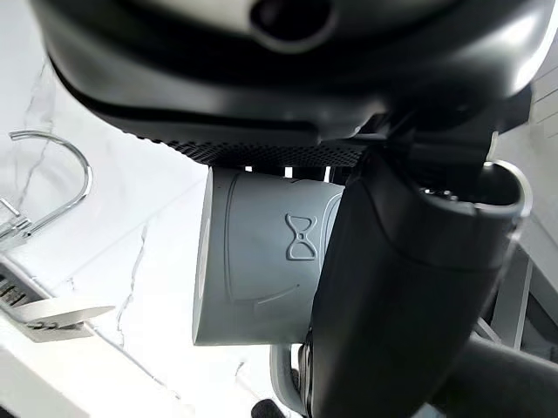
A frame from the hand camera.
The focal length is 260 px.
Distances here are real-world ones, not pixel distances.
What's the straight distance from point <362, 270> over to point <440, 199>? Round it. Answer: 3 centimetres
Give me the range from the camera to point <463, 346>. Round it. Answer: 6 centimetres
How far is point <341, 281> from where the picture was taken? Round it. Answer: 8 centimetres
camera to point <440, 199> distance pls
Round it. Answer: 5 centimetres
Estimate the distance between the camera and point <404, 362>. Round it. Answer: 7 centimetres
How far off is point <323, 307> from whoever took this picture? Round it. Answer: 8 centimetres
